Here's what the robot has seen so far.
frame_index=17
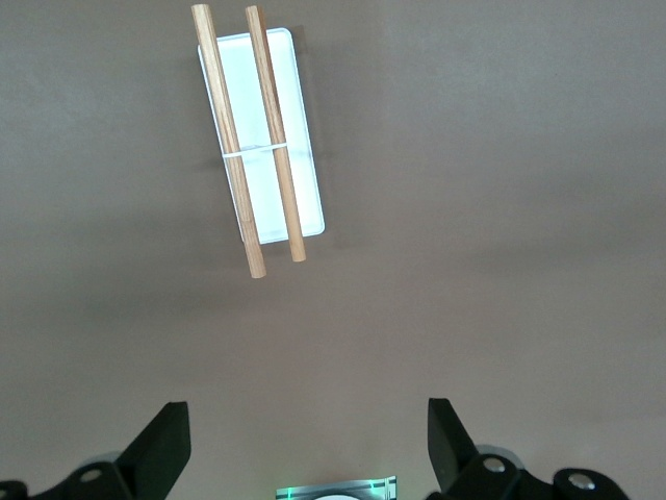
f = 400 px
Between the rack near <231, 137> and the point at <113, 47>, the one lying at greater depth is the point at <113, 47>.
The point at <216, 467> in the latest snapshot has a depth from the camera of 62cm.
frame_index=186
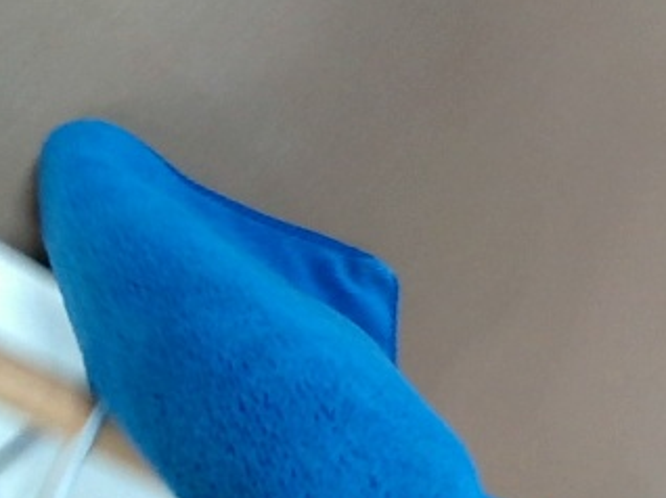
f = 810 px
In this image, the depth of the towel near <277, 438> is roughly 13cm.
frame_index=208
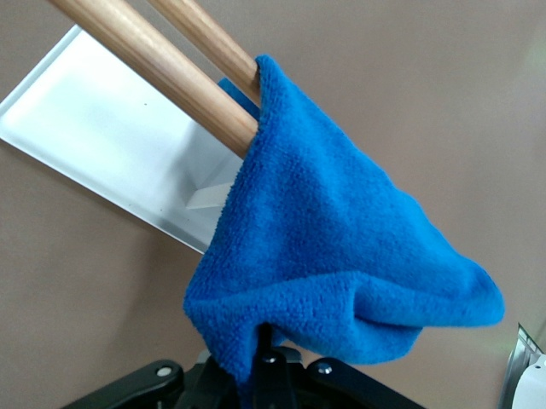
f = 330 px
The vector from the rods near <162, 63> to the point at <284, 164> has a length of 5cm.
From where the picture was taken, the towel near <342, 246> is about 13cm away.
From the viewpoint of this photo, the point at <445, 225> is 42cm away.
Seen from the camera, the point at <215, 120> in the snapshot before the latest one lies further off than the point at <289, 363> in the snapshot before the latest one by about 20cm.
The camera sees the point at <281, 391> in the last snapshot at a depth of 9cm.
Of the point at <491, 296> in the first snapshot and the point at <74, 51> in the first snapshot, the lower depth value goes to the point at <74, 51> in the first snapshot.
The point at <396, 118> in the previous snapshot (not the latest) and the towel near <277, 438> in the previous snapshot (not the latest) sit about 27cm from each other.
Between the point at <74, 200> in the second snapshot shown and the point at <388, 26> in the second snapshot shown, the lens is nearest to the point at <74, 200> in the second snapshot shown.
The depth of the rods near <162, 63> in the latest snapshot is 10cm.
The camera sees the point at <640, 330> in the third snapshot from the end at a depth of 60cm.
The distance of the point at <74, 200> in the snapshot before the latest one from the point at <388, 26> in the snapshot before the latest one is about 18cm.
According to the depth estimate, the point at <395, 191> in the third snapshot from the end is 51cm from the camera.
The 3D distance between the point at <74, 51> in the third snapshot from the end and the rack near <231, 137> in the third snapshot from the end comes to 25cm.
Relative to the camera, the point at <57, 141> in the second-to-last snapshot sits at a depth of 31cm.
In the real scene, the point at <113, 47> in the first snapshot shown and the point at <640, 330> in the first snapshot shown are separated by 80cm, point to point.
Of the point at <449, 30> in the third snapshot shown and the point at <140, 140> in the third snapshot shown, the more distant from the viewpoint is the point at <449, 30> in the third snapshot shown.
